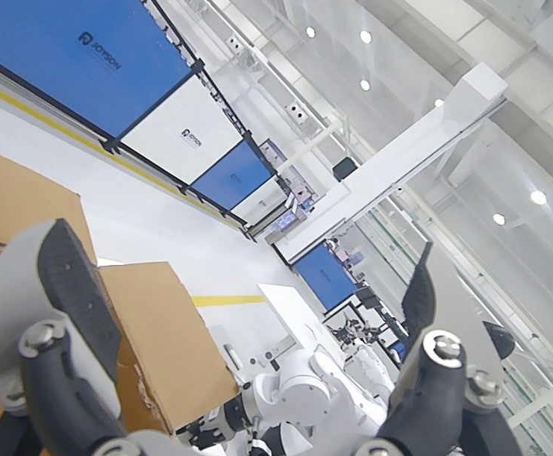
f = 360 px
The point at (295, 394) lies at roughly 0.52 meters from the camera.
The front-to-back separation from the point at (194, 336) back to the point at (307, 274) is 6.28 meters.
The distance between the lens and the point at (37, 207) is 0.41 meters.
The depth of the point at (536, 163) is 6.32 meters.
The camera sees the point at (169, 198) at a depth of 3.83 meters.
